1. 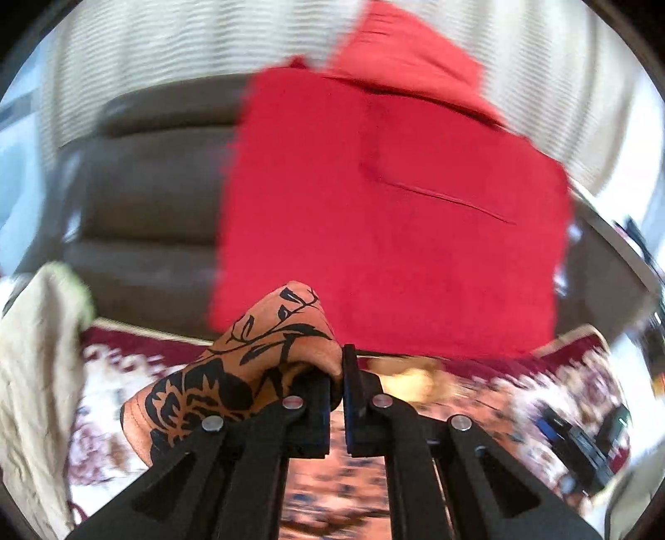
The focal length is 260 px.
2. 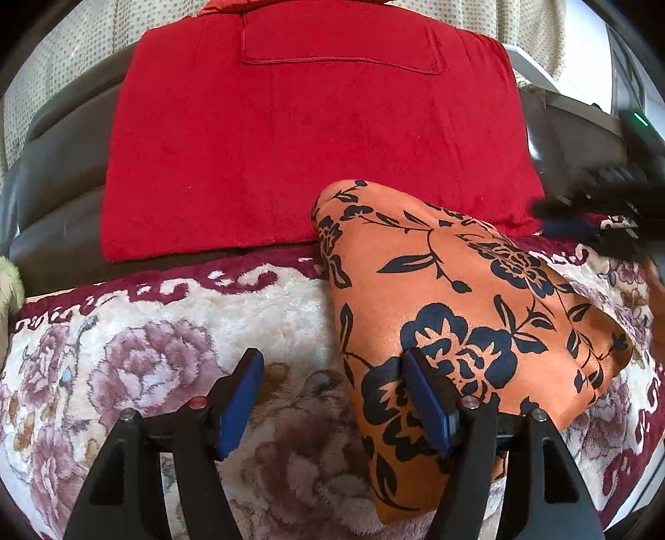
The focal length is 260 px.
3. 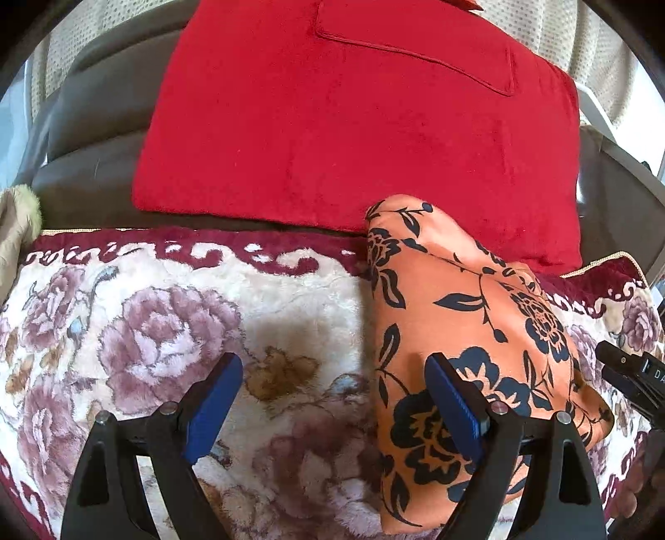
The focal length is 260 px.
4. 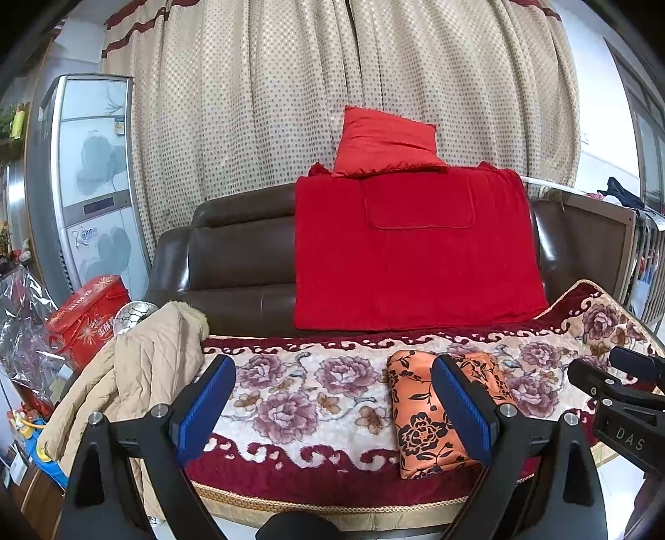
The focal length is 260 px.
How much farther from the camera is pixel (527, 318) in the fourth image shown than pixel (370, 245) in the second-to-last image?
41.5 centimeters.
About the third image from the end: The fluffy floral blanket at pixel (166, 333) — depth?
Approximately 19.0 centimeters.
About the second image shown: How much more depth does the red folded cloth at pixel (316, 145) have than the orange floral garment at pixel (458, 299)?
Approximately 18.6 centimeters.
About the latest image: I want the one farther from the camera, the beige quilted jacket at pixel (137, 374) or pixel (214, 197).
Pixel (214, 197).
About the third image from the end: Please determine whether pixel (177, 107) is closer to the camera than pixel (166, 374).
No.
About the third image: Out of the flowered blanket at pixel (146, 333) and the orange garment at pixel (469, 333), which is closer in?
The orange garment.
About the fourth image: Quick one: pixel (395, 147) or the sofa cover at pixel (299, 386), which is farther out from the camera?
Pixel (395, 147).
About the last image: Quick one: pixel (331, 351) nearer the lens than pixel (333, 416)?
No.
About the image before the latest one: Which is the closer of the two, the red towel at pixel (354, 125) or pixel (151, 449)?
Pixel (151, 449).
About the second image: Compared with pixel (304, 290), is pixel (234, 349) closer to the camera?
Yes.
